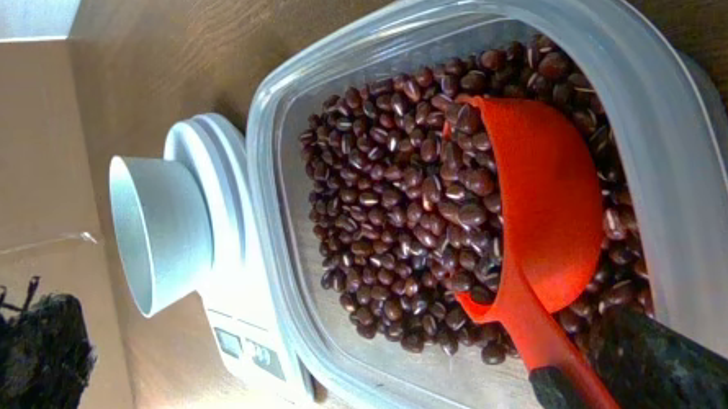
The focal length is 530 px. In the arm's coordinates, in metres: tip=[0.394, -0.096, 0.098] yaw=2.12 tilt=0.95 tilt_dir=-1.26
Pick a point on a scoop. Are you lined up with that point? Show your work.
Scoop: pixel (547, 174)
Spot straight below the gripper: (648, 199)
Gap right in the picture ~ 0.001 m
Gap up in the picture ~ 0.019 m
Picture right, in the arm's axes = (cos(yaw), sin(yaw)) = (cos(2.12), sin(2.12)) = (-0.522, 0.853)
Picture up, in the arm's axes = (-sin(yaw), cos(yaw)) = (-0.853, -0.522)
Move = gap right * picture right + gap up * picture up = 0.001 * (-0.522, 0.853) + 0.019 * (-0.853, -0.522) = (-0.017, -0.009) m
New position = tip + move = (0.394, -0.096) + (-0.017, -0.009) = (0.377, -0.105) m
Distance to move = sqrt((-0.017)**2 + (-0.009)**2) = 0.019 m
Lined up (within 0.02 m)? 0.019 < 0.02, so yes
